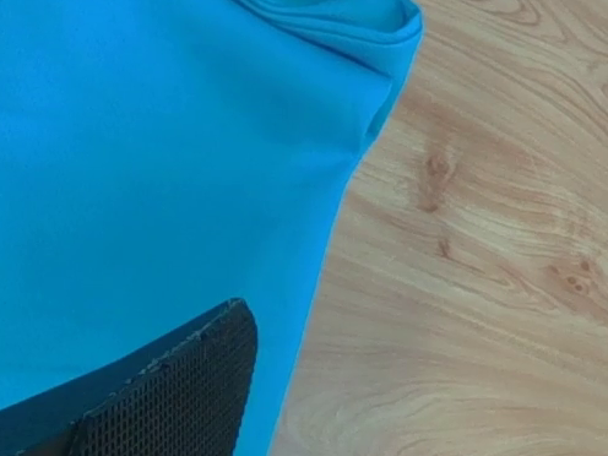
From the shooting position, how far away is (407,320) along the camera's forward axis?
349 mm

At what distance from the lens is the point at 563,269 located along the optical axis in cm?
37.4

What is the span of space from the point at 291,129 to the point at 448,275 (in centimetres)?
13.4

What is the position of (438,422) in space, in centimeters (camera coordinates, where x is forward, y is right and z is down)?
(35.0, 6.0, 8.6)

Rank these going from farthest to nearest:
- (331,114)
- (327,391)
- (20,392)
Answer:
1. (327,391)
2. (331,114)
3. (20,392)

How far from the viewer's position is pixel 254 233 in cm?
25.4

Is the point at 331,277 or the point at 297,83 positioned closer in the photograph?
the point at 297,83

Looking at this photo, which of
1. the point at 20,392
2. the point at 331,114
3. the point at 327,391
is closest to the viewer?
the point at 20,392

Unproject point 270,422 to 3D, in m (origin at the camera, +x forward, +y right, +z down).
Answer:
(0.267, -0.010, 0.063)

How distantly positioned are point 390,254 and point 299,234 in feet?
0.319

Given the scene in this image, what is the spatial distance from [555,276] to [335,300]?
11.2cm

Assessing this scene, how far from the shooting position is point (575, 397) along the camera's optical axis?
1.218 ft

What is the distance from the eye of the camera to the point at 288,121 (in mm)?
252

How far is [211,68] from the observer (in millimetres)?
244

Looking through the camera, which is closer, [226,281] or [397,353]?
[226,281]

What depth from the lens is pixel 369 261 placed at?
0.346 metres

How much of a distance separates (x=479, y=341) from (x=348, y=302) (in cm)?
6.6

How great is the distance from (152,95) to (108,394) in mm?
151

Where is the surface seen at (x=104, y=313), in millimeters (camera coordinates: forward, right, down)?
(238, -53, 24)

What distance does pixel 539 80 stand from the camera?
37.7 centimetres

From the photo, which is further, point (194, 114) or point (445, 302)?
point (445, 302)

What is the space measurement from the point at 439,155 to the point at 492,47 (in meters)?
0.061

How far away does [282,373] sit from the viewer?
10.46 inches
